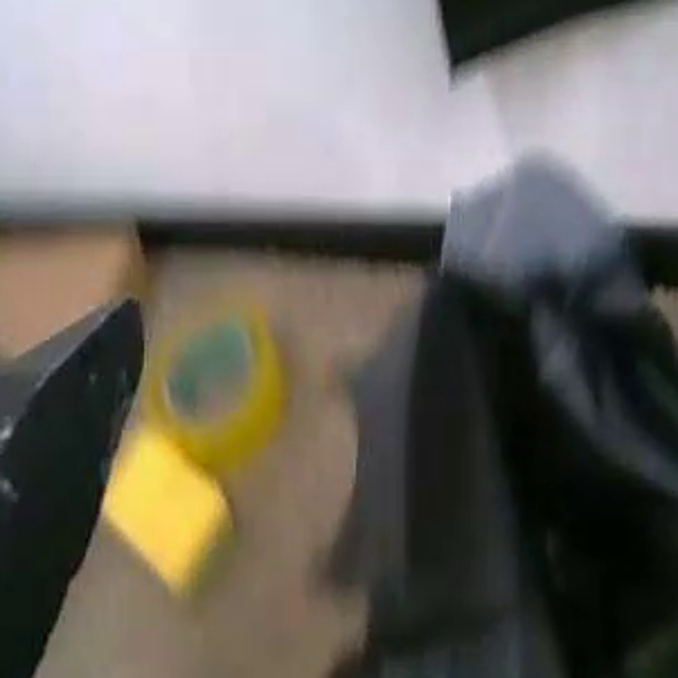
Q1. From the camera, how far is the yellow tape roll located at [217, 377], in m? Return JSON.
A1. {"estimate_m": 0.679}

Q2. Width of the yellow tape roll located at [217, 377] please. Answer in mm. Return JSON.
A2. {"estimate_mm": 112}

